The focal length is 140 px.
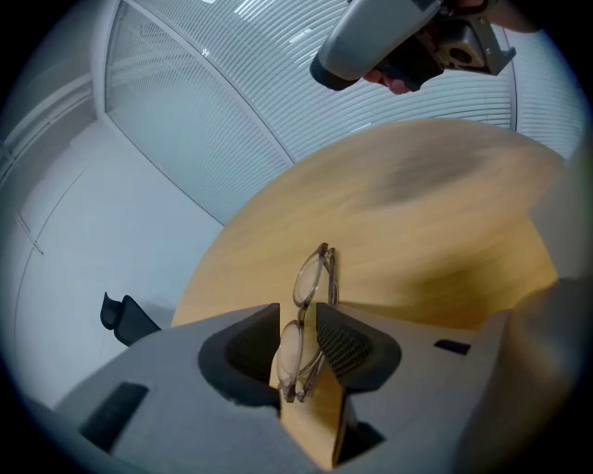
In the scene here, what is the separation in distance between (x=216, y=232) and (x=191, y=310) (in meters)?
1.258

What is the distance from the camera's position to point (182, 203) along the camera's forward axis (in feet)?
3.631

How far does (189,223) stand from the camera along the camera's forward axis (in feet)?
3.849

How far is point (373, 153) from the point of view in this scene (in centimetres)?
23.7

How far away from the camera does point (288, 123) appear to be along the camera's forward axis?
0.498m

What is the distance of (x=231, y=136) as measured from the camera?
588 mm

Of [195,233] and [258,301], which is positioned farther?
[195,233]

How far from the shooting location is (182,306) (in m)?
0.319

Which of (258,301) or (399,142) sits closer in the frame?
(258,301)

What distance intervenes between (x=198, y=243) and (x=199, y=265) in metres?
1.037

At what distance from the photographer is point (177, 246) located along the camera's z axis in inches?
44.28

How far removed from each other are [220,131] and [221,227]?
3.330 ft

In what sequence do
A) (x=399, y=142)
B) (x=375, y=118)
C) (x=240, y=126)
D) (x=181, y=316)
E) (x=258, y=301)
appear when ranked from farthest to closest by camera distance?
(x=240, y=126), (x=375, y=118), (x=181, y=316), (x=399, y=142), (x=258, y=301)

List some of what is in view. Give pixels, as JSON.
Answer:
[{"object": "folded glasses", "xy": [313, 275]}]

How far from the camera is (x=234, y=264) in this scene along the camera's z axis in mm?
275

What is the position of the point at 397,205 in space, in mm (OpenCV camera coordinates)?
(114, -34, 134)

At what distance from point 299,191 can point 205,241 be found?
53.96 inches

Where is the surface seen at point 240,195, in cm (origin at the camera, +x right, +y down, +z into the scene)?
(-40.3, -29.2, 95.5)
